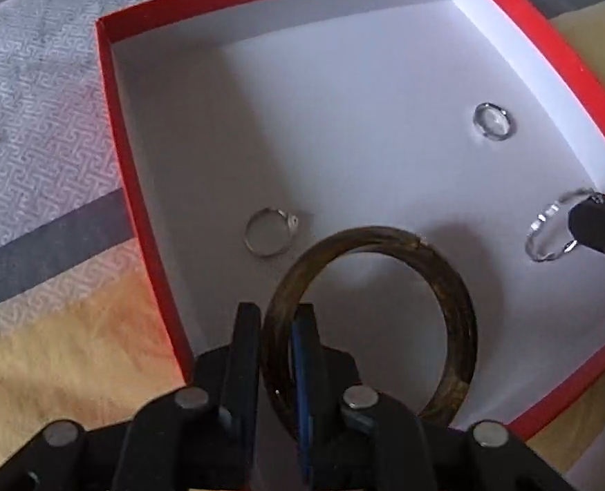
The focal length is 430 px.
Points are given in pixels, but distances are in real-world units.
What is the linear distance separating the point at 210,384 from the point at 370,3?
20.2 centimetres

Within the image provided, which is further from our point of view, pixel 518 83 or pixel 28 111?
pixel 518 83

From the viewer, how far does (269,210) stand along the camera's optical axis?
16.0 centimetres

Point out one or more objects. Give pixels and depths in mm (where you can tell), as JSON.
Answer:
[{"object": "dark brown bangle", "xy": [452, 293]}, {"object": "plain silver ring", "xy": [495, 121]}, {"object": "stone", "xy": [272, 230], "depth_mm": 157}, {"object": "twisted silver bracelet", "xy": [544, 233]}]

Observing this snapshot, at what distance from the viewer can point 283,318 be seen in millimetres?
123

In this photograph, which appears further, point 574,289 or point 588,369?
point 574,289

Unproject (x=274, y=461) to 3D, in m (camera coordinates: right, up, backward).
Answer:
(-0.008, -0.071, -0.126)

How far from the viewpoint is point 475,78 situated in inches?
7.69

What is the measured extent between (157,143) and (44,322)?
0.283ft

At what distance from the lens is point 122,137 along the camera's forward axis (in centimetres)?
13.1

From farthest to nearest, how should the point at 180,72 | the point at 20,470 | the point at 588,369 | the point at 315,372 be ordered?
the point at 180,72, the point at 588,369, the point at 315,372, the point at 20,470

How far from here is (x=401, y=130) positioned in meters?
0.18

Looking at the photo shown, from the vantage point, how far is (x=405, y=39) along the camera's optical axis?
0.20 meters

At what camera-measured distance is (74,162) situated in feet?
0.52

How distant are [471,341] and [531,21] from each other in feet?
0.54

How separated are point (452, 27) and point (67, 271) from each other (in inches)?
9.00

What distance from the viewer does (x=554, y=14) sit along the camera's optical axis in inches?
9.17

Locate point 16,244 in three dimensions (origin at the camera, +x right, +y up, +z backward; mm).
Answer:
(-113, -2, -142)
